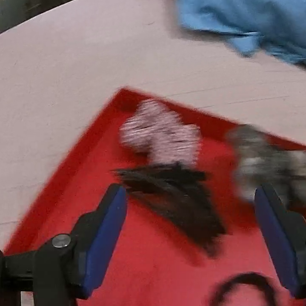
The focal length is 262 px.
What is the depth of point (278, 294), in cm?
17.7
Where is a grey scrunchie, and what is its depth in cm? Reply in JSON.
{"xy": [272, 169], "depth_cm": 22.7}
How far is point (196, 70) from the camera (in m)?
0.431
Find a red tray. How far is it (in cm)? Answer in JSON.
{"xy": [151, 287], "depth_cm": 16.9}
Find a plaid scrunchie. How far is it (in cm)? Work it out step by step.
Location: (158, 133)
Opposite edges: (148, 159), (179, 115)
Size in pixels = √((179 − 148)² + (159 − 115)²) = 54 px
True size ≈ 5.6 cm
Distance = focal length × true size ÷ size in pixels = 262 × 5.6 ÷ 54 = 27.2 cm
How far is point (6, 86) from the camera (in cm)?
30.9
